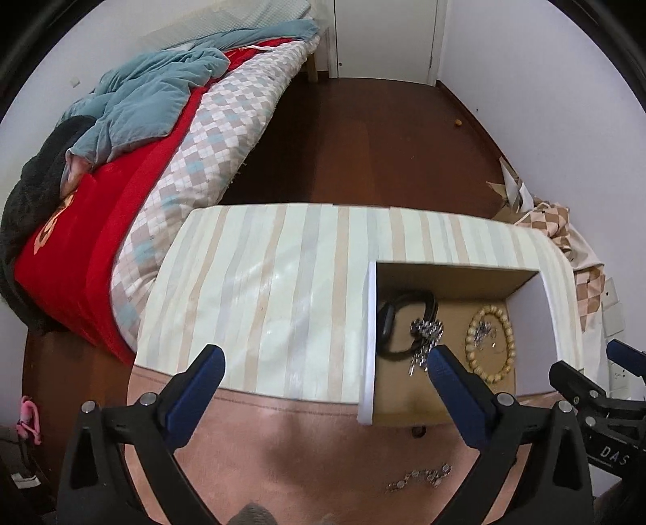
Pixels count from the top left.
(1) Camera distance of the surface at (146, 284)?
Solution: 10.3 inches or so.
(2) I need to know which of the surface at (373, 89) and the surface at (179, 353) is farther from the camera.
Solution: It's the surface at (373, 89).
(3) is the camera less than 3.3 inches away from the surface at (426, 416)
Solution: No
